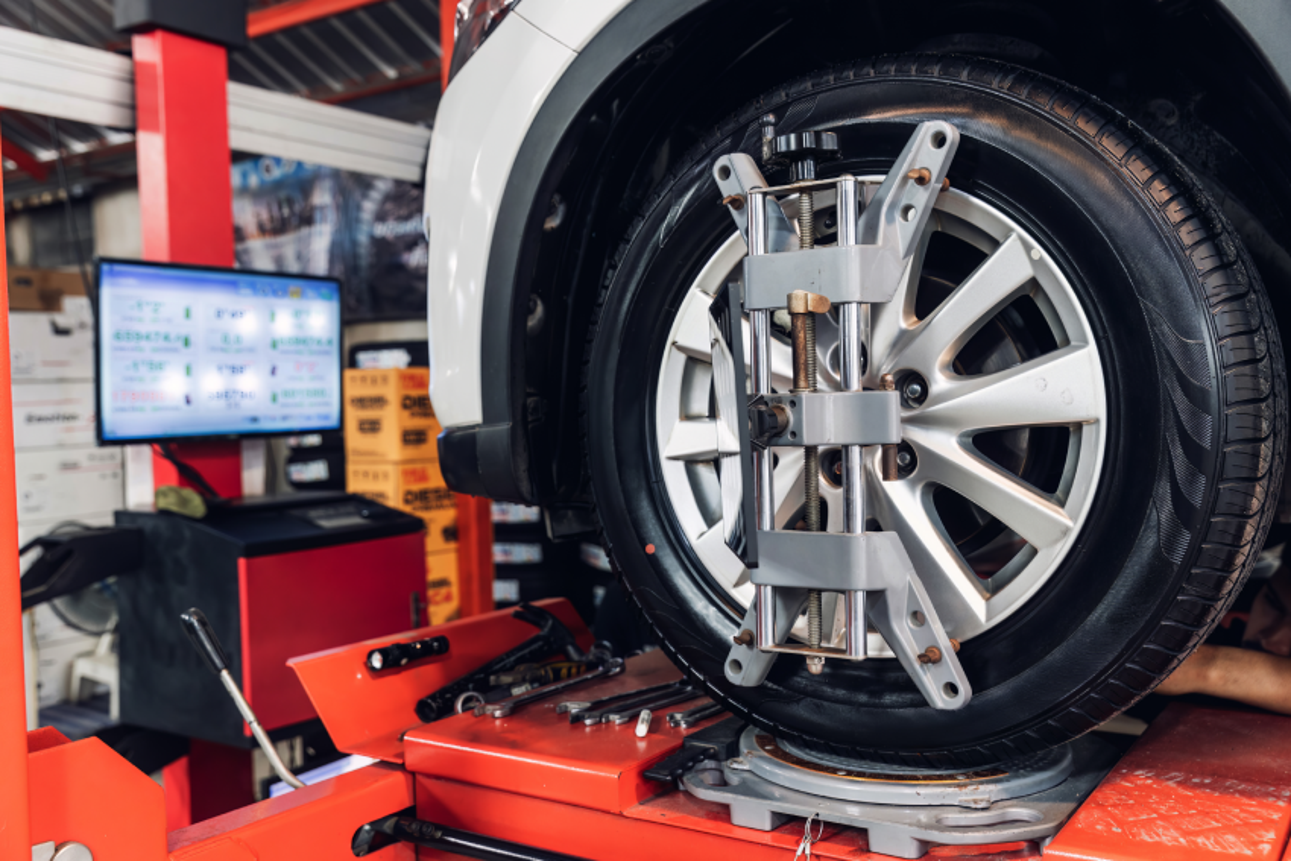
Looking at this picture, how long is the circular metal disc located at (901, 778)? Roughly is fine.
0.3 metres

What distance is there between the hand tool located at (222, 670) and the socket tool located at (547, 690)? Roughly is fine.
0.4 metres

Which sits closer to the camera, the socket tool located at (547, 690) or the circular metal disc located at (901, 778), in this frame?
The circular metal disc

Which is closer: the monitor located at (214, 351), the hand tool located at (222, 670)?
The hand tool

Not the pixel distance, the real one: how far is the metal tool on tray located at (505, 662) from the circular metal disc located at (901, 778)? Roughly is fine.
0.6 metres

